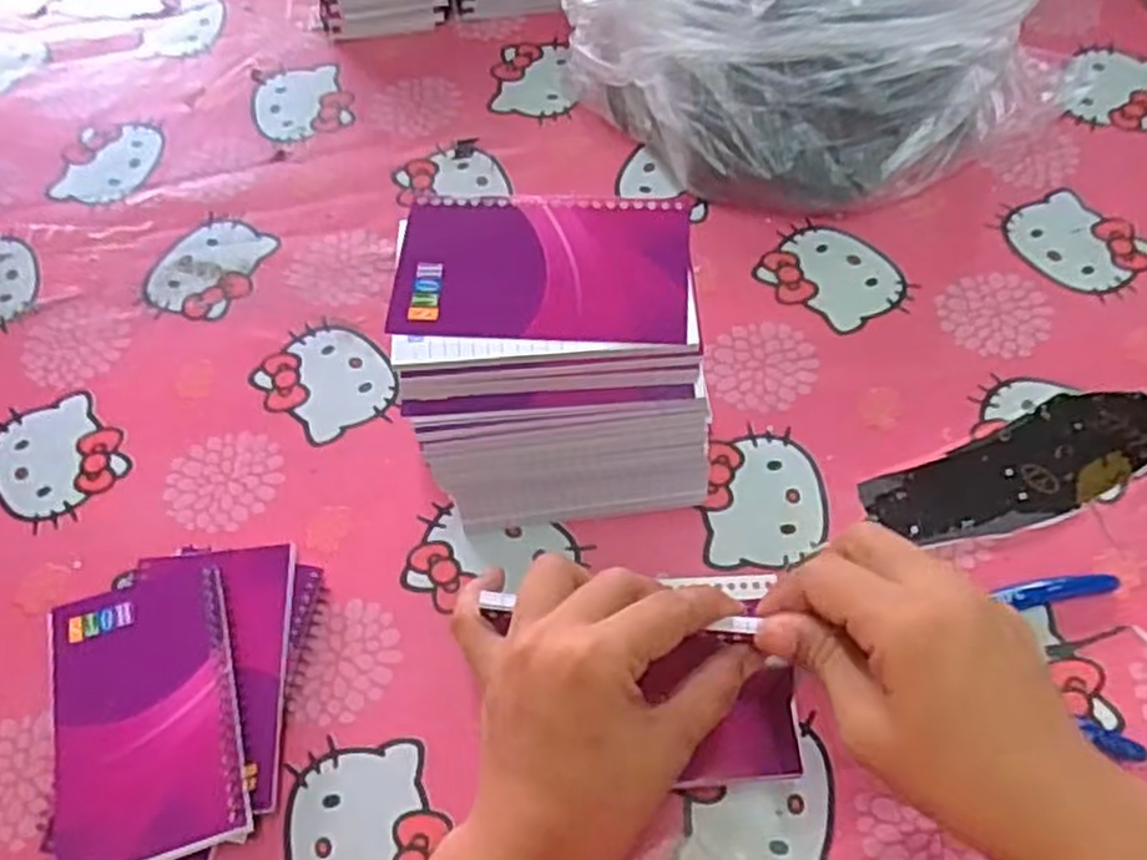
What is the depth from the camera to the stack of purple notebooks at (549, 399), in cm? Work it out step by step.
Opposite edges: (546, 198), (546, 524)
Physical size across the view: about 16.3 cm
Apparent size = 524 - 198 = 326 px
Focal length: about 890 px
Distance = focal length * physical size / apparent size = 890 * 16.3 / 326 = 44.5 cm
